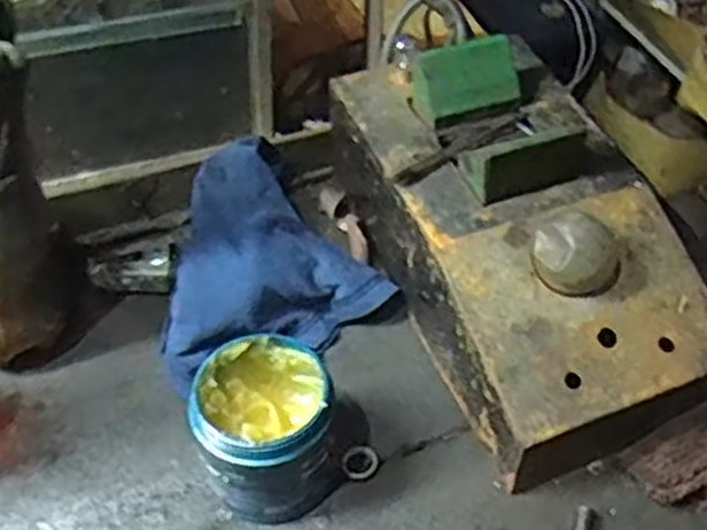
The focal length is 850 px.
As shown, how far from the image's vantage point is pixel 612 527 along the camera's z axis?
587 millimetres

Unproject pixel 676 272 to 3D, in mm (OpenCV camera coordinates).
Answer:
(237, 5, 617)

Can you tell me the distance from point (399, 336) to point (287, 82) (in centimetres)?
34.0

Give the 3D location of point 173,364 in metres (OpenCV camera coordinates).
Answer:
(-0.134, 0.074, 0.647)

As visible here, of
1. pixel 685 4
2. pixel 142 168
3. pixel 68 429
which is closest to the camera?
pixel 68 429

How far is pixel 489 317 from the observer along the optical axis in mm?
581

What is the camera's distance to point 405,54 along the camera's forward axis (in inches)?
27.84

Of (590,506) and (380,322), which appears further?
(380,322)

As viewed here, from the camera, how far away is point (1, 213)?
55.9 centimetres

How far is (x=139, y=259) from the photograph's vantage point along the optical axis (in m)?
0.705

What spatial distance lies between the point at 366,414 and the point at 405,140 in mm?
214

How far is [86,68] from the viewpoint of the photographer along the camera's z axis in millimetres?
703

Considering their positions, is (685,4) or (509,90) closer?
(509,90)

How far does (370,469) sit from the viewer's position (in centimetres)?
61.5

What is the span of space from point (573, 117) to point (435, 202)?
15.4 centimetres

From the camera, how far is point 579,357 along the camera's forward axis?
576 mm

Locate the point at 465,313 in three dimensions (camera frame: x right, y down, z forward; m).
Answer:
(0.077, 0.033, 0.584)

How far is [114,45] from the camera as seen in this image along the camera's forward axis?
26.96 inches

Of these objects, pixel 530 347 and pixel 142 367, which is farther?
pixel 142 367

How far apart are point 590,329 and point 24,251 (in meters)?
0.396

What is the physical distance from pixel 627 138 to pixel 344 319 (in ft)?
4.055

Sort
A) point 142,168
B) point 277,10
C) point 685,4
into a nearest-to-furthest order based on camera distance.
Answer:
point 142,168 < point 277,10 < point 685,4

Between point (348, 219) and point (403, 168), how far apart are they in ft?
0.415
